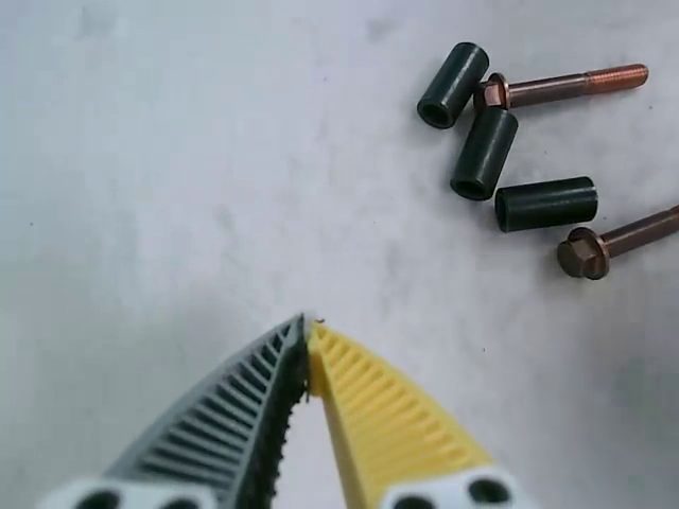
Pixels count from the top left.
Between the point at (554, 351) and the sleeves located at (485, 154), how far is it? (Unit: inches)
2.9 inches
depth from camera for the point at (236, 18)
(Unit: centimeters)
21.3 centimeters
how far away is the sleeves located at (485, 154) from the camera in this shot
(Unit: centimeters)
17.5 centimeters
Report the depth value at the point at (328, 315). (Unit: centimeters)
17.6 centimeters
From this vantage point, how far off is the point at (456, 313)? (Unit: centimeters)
17.3 centimeters
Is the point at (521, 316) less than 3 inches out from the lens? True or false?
False
